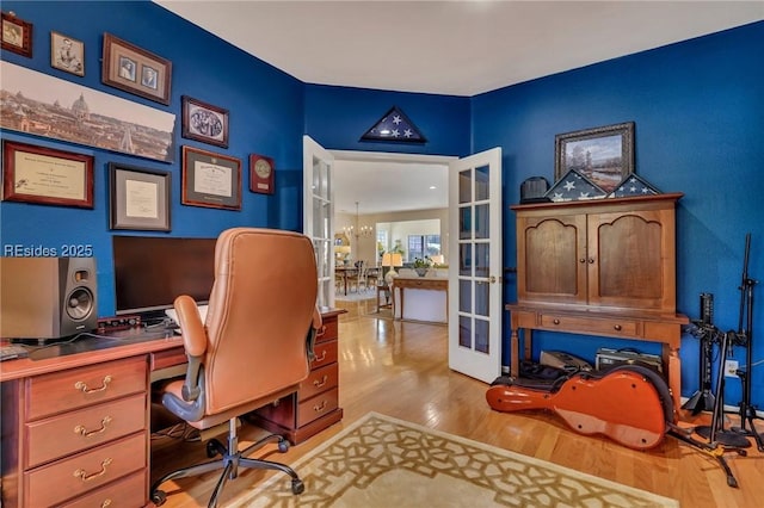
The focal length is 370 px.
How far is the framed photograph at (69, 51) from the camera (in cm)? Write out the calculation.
Endpoints: (51, 31), (83, 76)
Actual size ≈ 27.5 cm
Size in pixels = √((83 − 51)² + (76 − 31)²) = 55 px
Distance = focal length × actual size / size in pixels = 370 × 27.5 / 55 = 185.0 cm
